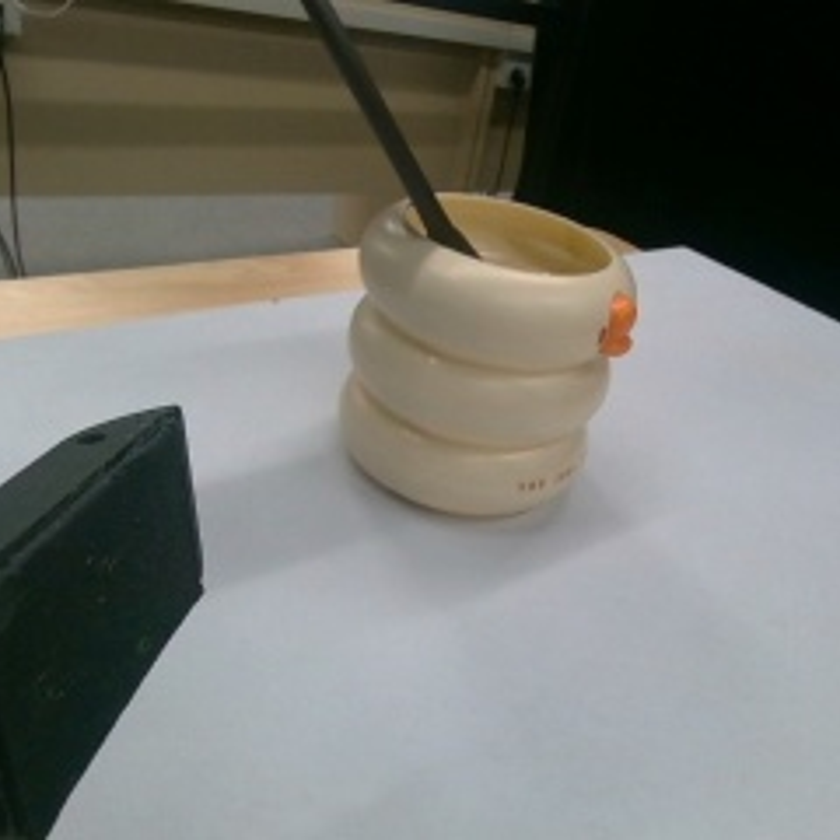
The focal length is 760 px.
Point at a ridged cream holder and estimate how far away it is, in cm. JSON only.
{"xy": [488, 337], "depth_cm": 24.8}
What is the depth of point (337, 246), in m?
2.326
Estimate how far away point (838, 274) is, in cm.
125.8
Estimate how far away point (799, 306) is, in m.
0.591
